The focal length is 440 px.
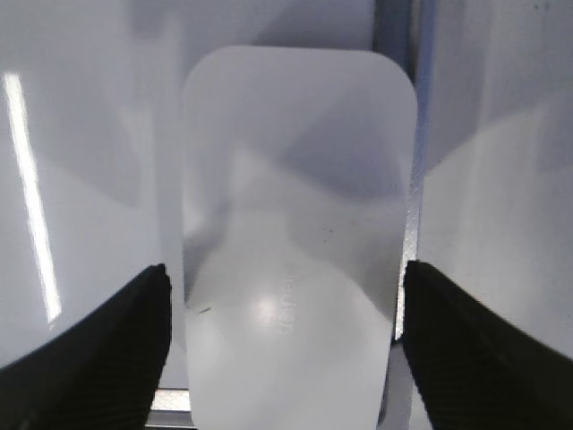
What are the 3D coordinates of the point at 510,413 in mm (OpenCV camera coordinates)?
(34, 33, 68)

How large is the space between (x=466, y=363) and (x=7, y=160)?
16.4 centimetres

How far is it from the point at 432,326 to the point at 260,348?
0.063 m

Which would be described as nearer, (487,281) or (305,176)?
(305,176)

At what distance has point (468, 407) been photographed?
0.083 metres

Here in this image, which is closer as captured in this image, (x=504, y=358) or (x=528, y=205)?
(x=504, y=358)

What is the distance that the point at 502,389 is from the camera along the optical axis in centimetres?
7.0

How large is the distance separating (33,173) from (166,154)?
5.1 centimetres

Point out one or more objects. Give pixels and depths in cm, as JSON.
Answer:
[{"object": "eraser", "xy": [295, 179], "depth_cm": 12.4}]

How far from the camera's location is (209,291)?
0.136 metres

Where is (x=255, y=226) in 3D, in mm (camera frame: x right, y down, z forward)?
(-10, 8, 129)

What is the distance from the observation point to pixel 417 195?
0.159 m

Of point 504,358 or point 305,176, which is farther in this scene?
point 305,176

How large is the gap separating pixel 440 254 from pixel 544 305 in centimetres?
4.8

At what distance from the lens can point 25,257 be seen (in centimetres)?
17.6

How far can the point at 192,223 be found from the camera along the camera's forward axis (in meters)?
0.130

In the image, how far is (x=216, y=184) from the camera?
0.413ft

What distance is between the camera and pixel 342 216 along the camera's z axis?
0.418 feet
